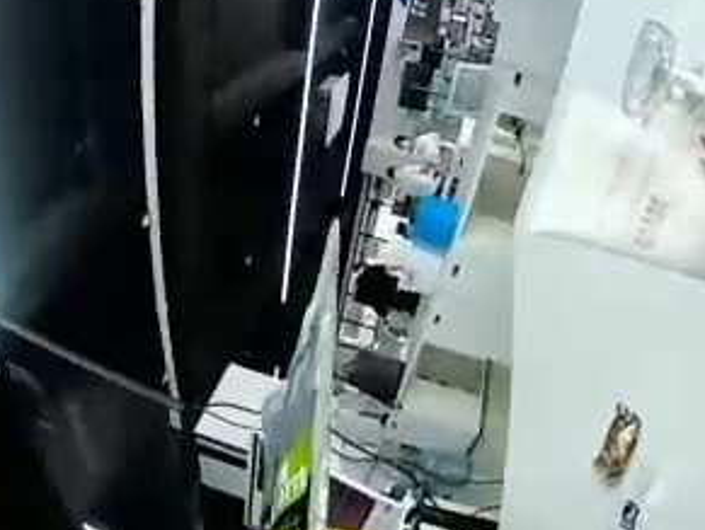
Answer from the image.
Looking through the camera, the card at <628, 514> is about 0.3 m away.
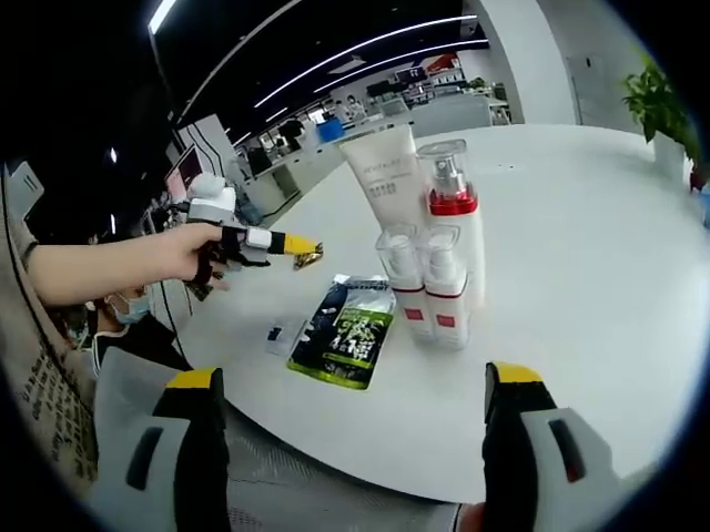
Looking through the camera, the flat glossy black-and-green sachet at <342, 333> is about 0.3 m away.
